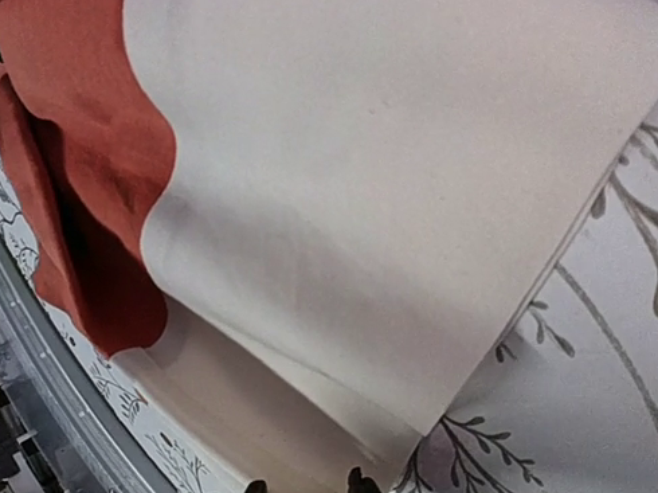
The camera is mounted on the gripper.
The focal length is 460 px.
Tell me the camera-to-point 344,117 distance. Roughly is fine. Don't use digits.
Seven centimetres.
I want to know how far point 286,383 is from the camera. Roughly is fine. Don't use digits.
Eleven centimetres.
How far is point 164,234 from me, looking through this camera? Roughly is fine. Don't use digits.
Ten centimetres.
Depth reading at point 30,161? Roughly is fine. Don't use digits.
Twelve centimetres.
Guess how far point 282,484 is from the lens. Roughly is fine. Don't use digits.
Ten centimetres.
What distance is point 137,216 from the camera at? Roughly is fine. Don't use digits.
Ten centimetres.
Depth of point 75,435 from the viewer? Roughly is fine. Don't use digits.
Thirty centimetres.
